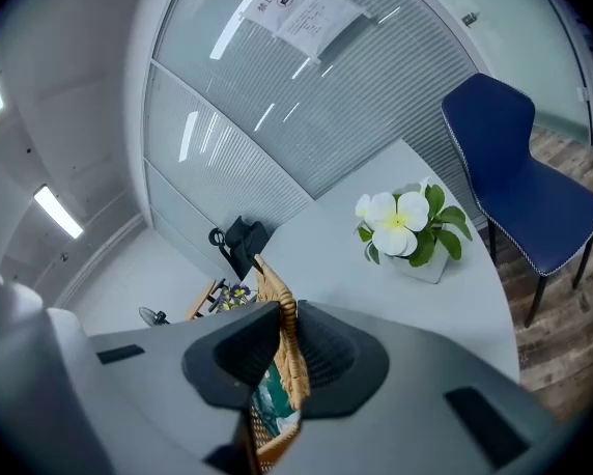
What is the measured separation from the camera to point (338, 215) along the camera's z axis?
22.16 inches

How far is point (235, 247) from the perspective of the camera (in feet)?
4.54

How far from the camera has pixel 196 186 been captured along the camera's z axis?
1.23m

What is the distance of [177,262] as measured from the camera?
283.9 cm

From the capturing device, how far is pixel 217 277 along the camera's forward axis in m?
2.86

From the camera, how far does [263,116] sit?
68.3cm

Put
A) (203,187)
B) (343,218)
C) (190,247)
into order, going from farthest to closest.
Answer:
(190,247)
(203,187)
(343,218)

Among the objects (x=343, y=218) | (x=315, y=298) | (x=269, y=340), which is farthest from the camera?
(x=343, y=218)

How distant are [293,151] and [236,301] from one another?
76.4cm

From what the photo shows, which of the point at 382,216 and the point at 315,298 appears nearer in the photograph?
the point at 382,216

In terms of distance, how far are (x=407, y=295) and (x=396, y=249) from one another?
0.12 m

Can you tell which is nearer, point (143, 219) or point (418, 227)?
point (418, 227)

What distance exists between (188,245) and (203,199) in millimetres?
1502

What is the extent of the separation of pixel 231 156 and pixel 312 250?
2.754 feet

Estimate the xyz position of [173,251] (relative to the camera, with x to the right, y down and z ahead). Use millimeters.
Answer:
(-2662, 350, 2858)

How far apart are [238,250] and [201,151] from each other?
883 millimetres

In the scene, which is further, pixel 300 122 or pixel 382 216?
pixel 300 122

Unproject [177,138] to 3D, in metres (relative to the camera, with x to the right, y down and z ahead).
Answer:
(-0.951, -0.786, 0.916)

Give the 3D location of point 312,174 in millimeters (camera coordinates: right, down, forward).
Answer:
(94, -354, 842)

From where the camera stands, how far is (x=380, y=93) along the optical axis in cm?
45.9

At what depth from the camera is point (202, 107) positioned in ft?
2.29

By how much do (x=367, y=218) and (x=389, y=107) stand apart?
2.287 ft

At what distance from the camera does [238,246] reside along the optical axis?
4.463 feet
